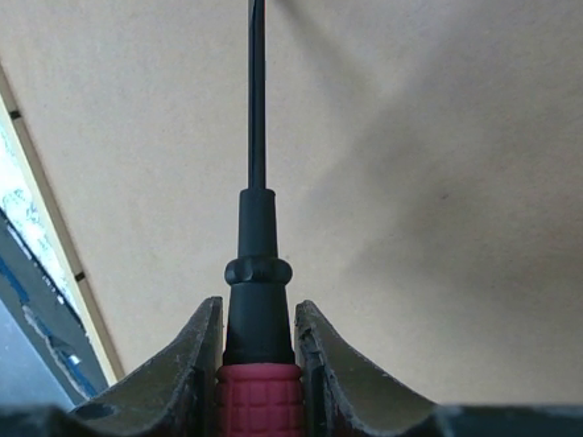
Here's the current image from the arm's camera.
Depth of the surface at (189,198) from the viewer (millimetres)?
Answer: Around 210 millimetres.
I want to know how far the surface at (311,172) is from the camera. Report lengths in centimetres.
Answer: Around 16.5 centimetres.
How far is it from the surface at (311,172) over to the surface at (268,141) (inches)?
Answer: Around 0.7 inches.
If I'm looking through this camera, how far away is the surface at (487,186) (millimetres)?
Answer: Around 131 millimetres.
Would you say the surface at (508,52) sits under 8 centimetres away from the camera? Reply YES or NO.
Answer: NO.
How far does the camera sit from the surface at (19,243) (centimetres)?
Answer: Around 37.7 centimetres.
